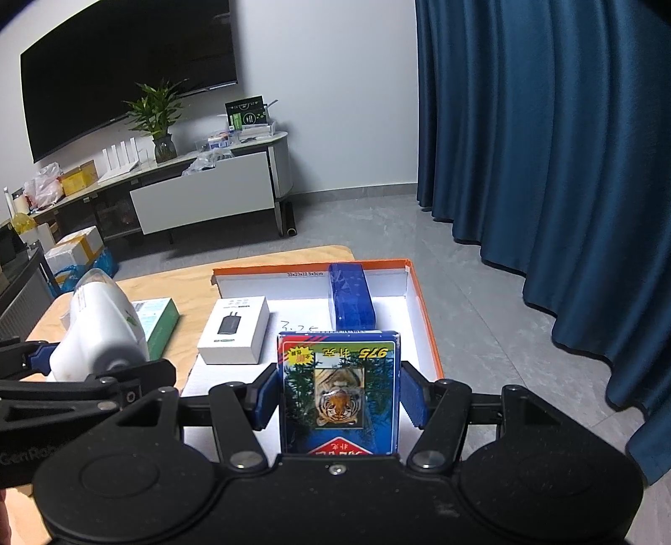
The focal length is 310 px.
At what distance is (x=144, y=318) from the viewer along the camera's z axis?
31.3 centimetres

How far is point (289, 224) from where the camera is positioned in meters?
1.45

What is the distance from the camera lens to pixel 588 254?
0.60 metres

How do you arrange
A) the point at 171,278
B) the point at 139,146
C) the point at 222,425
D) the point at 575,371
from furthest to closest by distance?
the point at 139,146 > the point at 575,371 > the point at 171,278 > the point at 222,425

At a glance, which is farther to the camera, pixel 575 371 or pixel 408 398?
pixel 575 371

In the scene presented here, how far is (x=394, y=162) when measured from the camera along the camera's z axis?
160.5cm

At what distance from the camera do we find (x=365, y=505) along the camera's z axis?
1.76 inches

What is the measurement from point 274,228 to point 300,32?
1025 millimetres

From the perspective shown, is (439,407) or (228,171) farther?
(228,171)

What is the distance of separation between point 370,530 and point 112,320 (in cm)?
15.8

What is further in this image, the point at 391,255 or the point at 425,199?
the point at 425,199

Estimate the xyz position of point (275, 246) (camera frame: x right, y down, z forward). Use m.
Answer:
(-0.272, -0.209, 1.330)

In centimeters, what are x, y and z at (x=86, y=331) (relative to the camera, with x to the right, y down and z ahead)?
(-12.8, 1.9, 12.0)

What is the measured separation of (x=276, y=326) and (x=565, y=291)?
845mm

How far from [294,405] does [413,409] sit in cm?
4.9

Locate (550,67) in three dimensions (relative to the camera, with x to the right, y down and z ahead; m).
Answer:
(0.603, -0.647, 0.556)

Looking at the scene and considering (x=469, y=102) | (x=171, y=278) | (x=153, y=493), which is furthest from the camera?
(x=469, y=102)

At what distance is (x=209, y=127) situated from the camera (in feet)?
4.46

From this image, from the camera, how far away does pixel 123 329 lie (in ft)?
0.45

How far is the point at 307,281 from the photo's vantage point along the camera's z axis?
35.0 cm

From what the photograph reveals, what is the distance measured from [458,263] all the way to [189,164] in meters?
1.16

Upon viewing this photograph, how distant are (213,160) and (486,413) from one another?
50.57 inches

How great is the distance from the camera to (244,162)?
1.07 metres
